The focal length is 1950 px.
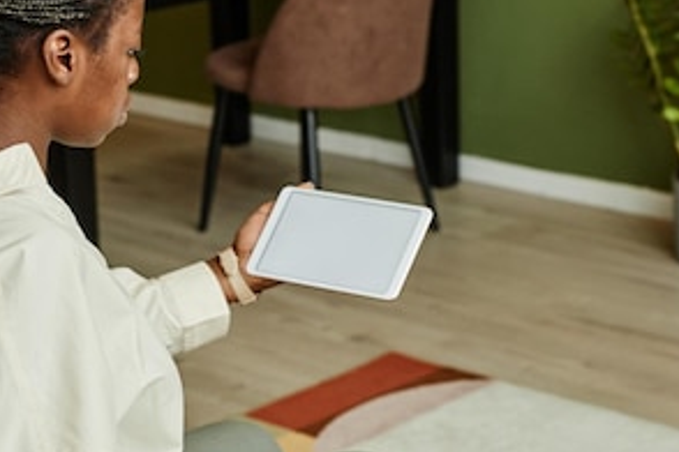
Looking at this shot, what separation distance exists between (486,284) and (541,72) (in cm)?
86

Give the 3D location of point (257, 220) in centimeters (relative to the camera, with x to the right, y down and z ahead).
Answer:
(-7, -1, 178)

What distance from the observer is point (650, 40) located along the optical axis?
458 cm

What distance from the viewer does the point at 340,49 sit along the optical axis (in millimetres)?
4610

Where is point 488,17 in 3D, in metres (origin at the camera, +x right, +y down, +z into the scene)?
(0.39, -0.54, 5.13)

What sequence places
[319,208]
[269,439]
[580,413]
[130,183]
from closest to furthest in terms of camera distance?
1. [319,208]
2. [269,439]
3. [580,413]
4. [130,183]

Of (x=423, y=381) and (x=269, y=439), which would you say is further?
(x=423, y=381)

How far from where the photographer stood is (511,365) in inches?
153

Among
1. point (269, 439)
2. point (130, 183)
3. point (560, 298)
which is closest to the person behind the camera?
point (269, 439)

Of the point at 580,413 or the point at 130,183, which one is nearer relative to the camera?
the point at 580,413

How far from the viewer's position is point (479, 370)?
12.6 ft

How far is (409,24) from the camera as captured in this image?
4677 mm

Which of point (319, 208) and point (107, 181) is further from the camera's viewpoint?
point (107, 181)

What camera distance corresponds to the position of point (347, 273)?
1.62 meters

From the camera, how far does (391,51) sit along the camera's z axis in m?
4.68

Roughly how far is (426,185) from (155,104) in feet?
4.81

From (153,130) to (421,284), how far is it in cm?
168

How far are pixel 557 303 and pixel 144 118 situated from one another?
6.89 ft

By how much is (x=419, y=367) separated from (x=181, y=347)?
2055 millimetres

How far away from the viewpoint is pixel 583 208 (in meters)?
4.98

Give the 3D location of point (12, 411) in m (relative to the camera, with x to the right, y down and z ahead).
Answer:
(-0.24, 0.13, 1.41)

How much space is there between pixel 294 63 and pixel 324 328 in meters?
0.78

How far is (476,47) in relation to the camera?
5184 millimetres
